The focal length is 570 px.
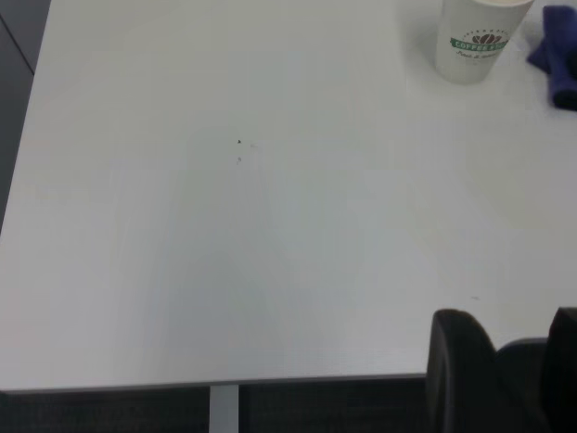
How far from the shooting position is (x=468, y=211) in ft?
1.759

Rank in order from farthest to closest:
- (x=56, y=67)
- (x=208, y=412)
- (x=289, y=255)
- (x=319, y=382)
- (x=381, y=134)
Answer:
(x=208, y=412)
(x=56, y=67)
(x=381, y=134)
(x=289, y=255)
(x=319, y=382)

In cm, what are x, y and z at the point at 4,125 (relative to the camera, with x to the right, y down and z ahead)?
(-43.4, -13.9, 88.2)

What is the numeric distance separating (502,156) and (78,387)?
44.2cm

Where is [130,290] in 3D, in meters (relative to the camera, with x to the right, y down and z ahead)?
(-0.140, 0.066, 0.507)

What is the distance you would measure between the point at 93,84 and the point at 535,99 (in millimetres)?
465

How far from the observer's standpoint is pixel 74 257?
0.523m

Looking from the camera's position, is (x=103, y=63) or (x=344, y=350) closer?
(x=344, y=350)

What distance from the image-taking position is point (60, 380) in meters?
0.473

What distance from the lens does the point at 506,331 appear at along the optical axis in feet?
1.590

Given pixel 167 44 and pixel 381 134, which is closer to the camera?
pixel 381 134

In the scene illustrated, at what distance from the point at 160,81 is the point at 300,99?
15.1 centimetres

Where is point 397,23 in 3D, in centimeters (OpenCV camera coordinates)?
(12.3, -21.7, 64.4)

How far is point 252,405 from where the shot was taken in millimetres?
1256

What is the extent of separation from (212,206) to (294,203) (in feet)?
0.256

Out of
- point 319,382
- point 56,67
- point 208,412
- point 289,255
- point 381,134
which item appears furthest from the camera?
point 208,412

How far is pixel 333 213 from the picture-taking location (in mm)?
538

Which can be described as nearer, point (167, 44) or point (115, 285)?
point (115, 285)

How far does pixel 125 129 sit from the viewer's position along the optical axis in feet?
1.921

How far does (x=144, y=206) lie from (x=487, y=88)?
373mm

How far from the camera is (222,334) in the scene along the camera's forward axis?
48.7 cm

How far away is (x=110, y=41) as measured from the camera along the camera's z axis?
0.639m

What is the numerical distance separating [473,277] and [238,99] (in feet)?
0.971
